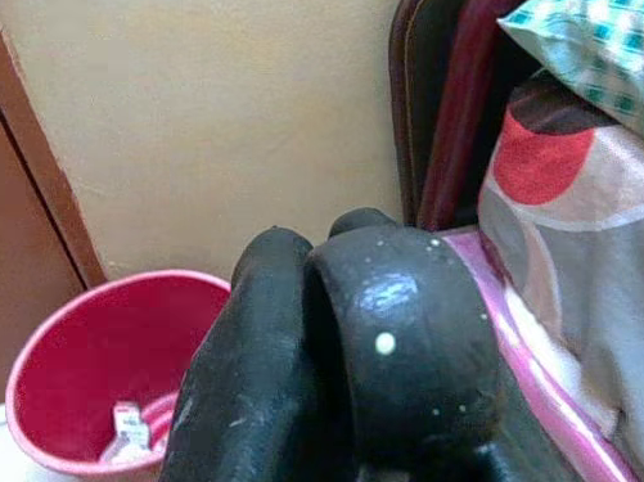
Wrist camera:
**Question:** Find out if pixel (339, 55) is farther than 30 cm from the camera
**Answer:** yes

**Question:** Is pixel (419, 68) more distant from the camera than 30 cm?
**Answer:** yes

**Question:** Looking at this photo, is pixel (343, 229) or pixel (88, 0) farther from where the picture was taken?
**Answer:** pixel (88, 0)

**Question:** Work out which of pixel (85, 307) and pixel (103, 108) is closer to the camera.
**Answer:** pixel (103, 108)

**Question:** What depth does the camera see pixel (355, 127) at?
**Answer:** 67.5 cm

